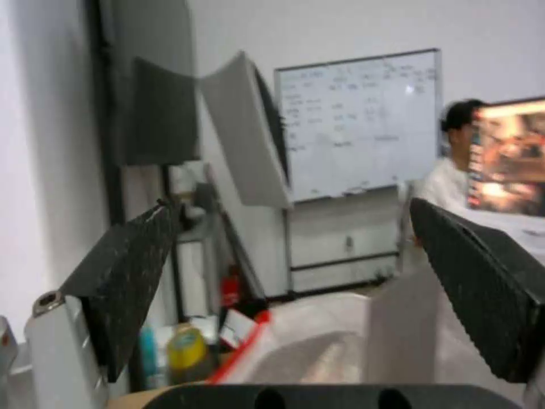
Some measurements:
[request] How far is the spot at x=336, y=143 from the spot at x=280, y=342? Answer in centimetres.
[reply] 253.9 cm
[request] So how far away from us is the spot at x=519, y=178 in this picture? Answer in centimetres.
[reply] 100.0 cm
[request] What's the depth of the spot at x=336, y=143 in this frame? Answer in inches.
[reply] 104.9 in
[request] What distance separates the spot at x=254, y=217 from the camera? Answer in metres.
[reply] 2.894 m
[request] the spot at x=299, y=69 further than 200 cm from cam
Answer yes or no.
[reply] yes
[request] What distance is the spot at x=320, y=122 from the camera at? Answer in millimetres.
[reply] 2620 mm
